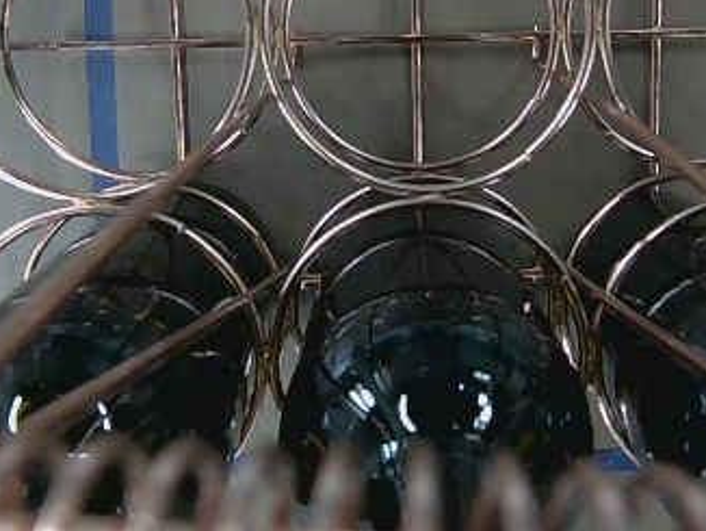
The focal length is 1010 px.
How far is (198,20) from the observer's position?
36.3 cm

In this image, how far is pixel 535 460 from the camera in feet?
0.695

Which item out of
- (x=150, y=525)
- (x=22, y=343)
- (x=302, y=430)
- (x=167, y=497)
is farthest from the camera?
(x=302, y=430)

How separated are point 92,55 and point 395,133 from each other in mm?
114

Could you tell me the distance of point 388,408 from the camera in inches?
8.46

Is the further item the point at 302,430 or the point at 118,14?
the point at 118,14

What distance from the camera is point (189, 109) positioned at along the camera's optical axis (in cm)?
37.0

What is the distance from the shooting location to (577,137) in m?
0.365

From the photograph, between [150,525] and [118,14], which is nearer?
[150,525]

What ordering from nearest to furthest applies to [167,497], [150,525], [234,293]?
[150,525] < [167,497] < [234,293]

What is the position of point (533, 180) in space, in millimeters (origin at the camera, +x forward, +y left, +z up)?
(368, -67, 31)

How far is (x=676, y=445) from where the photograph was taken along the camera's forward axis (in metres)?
0.232

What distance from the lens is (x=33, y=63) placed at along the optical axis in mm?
371

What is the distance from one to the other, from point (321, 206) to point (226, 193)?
35 millimetres

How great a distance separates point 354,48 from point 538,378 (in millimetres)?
182

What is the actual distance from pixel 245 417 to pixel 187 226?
0.219 ft

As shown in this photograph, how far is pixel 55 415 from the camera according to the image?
0.666ft

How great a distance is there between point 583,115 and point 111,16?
0.175m

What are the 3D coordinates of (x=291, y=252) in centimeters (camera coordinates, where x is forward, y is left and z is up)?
(37.9, 2.3, 0.5)

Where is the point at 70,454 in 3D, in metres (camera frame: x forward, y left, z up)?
(0.194, 0.053, -0.035)

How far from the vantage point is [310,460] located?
0.229 metres

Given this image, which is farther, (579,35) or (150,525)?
(579,35)
